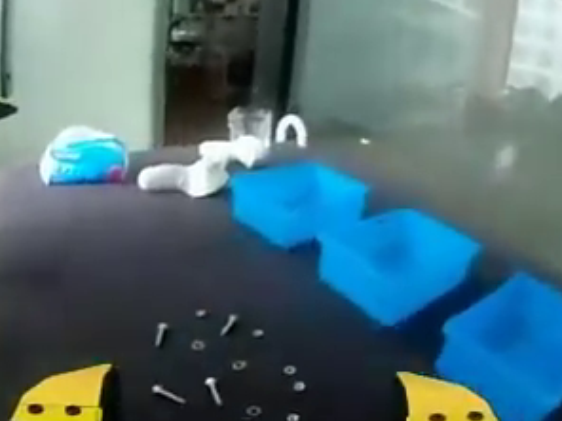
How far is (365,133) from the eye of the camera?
81.8 cm

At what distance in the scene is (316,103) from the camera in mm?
921

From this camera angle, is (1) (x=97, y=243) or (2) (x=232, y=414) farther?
(1) (x=97, y=243)

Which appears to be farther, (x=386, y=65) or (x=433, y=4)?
(x=386, y=65)

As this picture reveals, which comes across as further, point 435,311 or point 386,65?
point 386,65

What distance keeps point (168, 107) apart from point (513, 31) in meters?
1.499

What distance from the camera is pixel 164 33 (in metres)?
1.582

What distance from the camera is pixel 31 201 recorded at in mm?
502

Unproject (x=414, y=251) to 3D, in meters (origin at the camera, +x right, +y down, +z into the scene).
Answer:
(0.170, 0.053, 0.492)

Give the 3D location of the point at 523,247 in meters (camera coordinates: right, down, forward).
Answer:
(0.391, 0.064, 0.566)

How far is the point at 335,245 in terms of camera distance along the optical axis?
406mm

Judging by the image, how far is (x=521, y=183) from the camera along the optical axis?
22.11 inches

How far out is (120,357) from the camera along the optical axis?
0.293m

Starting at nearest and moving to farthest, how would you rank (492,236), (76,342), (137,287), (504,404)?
(504,404), (76,342), (137,287), (492,236)

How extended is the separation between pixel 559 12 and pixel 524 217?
1.071 ft

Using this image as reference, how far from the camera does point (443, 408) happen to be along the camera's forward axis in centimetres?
8.5

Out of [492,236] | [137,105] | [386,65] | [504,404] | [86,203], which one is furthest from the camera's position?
[137,105]

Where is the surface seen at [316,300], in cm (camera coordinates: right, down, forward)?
(3.6, 9.1, 40.0)

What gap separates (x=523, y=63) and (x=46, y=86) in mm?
1701

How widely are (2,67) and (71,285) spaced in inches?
58.91

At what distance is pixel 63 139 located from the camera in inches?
22.79

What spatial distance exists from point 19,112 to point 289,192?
4.839ft

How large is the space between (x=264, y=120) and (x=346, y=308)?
1.614ft
